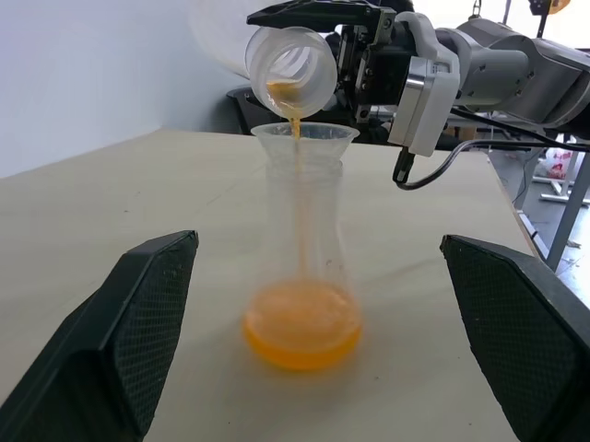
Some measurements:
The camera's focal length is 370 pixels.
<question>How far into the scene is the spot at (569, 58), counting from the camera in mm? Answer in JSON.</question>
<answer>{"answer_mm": 251}</answer>
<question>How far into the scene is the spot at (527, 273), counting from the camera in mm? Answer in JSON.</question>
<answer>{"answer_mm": 70}</answer>
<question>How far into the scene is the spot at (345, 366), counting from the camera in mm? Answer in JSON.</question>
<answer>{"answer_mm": 241}</answer>
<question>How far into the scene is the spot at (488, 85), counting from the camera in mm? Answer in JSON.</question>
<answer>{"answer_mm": 239}</answer>
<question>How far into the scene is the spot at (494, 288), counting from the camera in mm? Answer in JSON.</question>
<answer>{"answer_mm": 77}</answer>
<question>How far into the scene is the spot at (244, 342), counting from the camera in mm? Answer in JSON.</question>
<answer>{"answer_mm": 257}</answer>
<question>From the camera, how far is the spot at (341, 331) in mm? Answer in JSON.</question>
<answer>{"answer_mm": 255}</answer>
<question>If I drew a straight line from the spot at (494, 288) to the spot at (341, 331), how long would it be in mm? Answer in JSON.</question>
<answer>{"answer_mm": 189}</answer>
